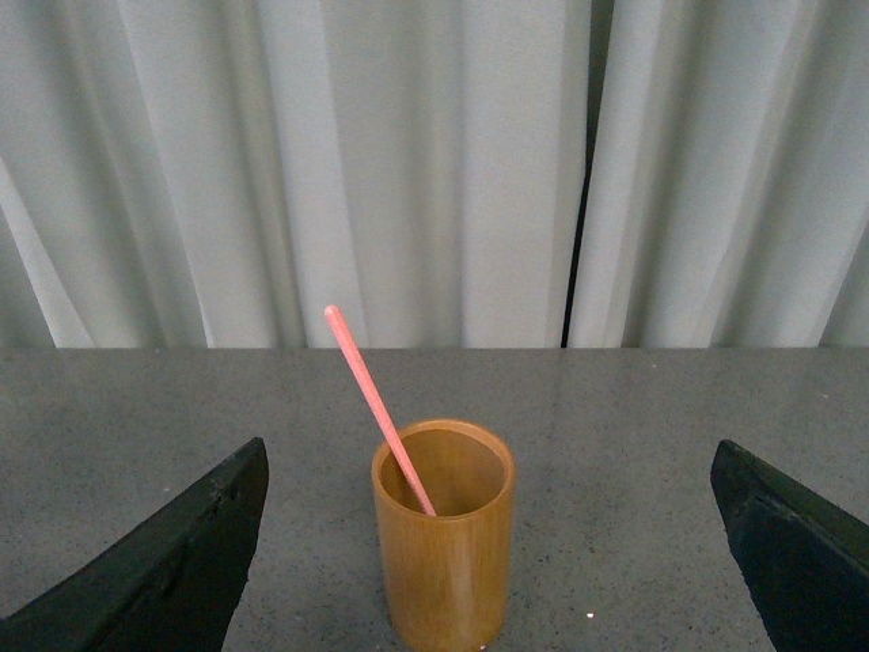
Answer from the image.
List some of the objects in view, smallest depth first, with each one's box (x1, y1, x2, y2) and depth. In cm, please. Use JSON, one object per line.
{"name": "brown cup", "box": [372, 418, 515, 652], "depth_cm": 29.6}
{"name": "pink straw", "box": [325, 306, 436, 516], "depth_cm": 30.6}

